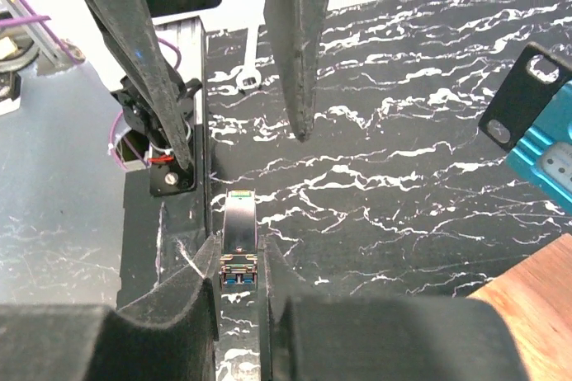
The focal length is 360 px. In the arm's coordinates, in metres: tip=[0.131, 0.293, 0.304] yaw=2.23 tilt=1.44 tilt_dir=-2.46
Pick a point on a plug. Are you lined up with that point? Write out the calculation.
Plug: pixel (239, 216)
Where the gripper would land if lowered straight down: (241, 243)
Offset right in the picture ≈ 0.000 m
Offset up in the picture ≈ 0.009 m
Picture right, in the arm's axes = (cos(yaw), sin(yaw)) = (cos(2.23), sin(2.23)) = (-0.612, 0.790)
Picture up, in the arm's axes = (-sin(yaw), cos(yaw)) = (-0.790, -0.612)
Move = offset right × picture right + offset up × picture up = 0.000 × (-0.612, 0.790) + 0.009 × (-0.790, -0.612) = (-0.007, -0.006) m
New position = tip + move = (0.131, 0.293) + (-0.007, -0.006) = (0.124, 0.287) m
Distance to move = √((-0.007)² + (-0.006)²) = 0.009 m
Lined up (within 0.02 m)? 0.009 < 0.02, so yes
